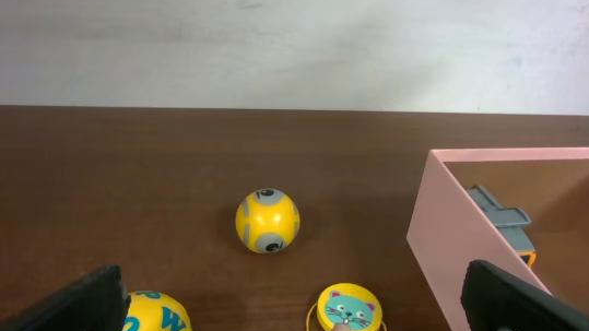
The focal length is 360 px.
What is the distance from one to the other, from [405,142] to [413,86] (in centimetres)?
13.3

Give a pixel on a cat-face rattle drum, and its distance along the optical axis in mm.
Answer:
(349,310), 273 mm

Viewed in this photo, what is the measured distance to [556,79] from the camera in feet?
2.010

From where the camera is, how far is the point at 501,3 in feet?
1.783

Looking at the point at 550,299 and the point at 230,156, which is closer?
the point at 550,299

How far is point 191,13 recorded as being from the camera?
535 mm

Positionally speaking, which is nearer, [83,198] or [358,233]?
[358,233]

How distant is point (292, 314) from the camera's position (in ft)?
0.923

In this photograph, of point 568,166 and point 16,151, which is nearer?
point 568,166

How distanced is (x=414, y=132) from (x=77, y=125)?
52.6cm

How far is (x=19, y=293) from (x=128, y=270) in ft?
0.266

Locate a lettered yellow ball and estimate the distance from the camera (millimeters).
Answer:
(155,324), 211 millimeters

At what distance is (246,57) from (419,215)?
1.259 ft

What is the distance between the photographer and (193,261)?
1.061ft

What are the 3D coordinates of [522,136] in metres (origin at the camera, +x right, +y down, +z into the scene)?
(0.376, -0.049, 0.573)

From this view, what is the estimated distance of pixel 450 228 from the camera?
0.278m

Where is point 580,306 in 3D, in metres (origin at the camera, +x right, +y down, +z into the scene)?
(0.240, 0.118, 0.294)

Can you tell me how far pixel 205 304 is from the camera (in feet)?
0.939

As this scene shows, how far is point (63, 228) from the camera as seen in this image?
352 millimetres
